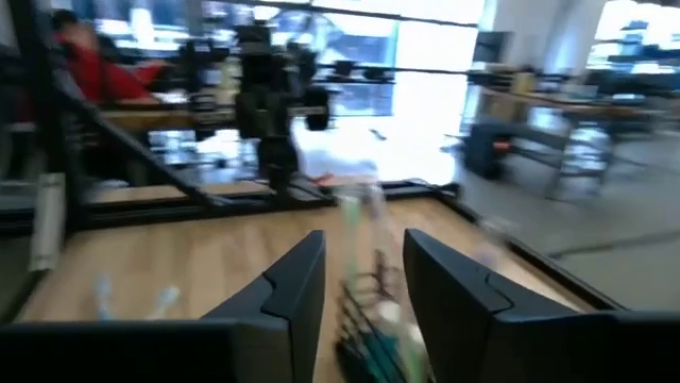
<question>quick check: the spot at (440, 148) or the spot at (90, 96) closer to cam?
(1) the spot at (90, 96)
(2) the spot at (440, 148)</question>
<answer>1</answer>
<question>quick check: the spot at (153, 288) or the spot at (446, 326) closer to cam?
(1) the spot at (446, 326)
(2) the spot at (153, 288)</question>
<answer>1</answer>
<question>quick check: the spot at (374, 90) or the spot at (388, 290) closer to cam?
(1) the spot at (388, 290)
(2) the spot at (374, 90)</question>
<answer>1</answer>
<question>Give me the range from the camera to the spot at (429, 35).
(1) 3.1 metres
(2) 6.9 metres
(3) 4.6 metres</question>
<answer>3</answer>
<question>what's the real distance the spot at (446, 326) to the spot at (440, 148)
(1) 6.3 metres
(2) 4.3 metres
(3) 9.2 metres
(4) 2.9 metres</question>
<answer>2</answer>
